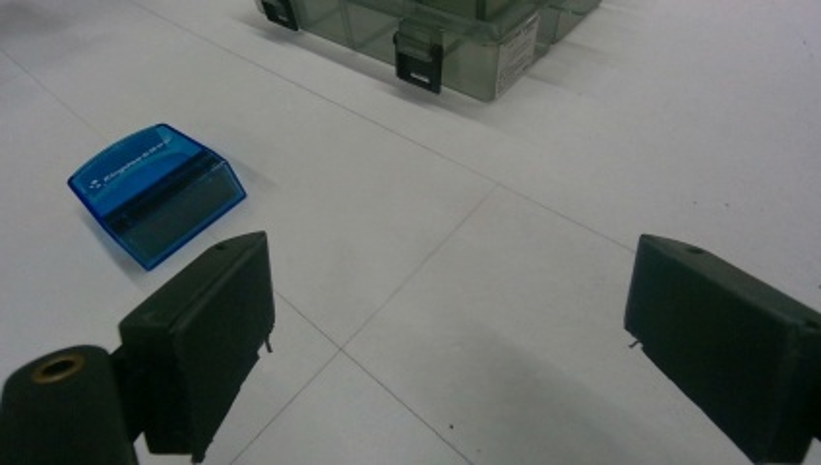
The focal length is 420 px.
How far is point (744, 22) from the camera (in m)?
0.241
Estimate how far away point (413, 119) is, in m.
0.210
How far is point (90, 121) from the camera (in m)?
0.234
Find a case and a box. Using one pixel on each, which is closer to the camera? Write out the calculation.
Case: at (155, 190), depth ≈ 16.4 cm
Box: at (456, 45), depth ≈ 19.2 cm
Compare the depths: 16.4 < 19.2
Closer to the camera: case
